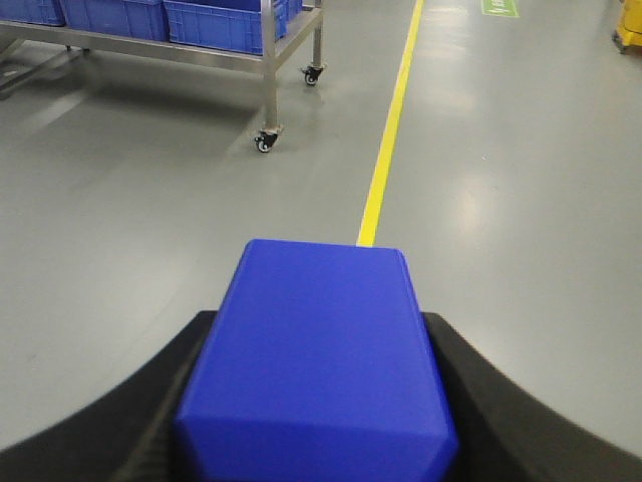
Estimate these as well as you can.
- How far away from the viewer does the spot at x=635, y=338 sit (m)? Reply in plain English.
- The camera's distance to the spot at x=635, y=338 comes out to 1.41 m.
- How far away from the viewer does the spot at x=513, y=136 sit (m)? Reply in plain English.
- The camera's distance to the spot at x=513, y=136 comes out to 2.31 m.
- How far away from the viewer does the spot at x=31, y=50 sit (m)? Reply in plain English.
- The camera's distance to the spot at x=31, y=50 comes out to 2.82 m.
- How far away from the viewer does the spot at x=305, y=21 sit (m)? Reply in plain English.
- The camera's distance to the spot at x=305, y=21 comes out to 2.27 m.
- How far away from the viewer does the spot at x=486, y=166 sit (m)? Reply in plain English.
- The camera's distance to the spot at x=486, y=166 comes out to 2.09 m.
- How far away from the viewer does the spot at x=365, y=53 sit (m)? Reply in plain English.
- The camera's distance to the spot at x=365, y=53 comes out to 3.03 m.
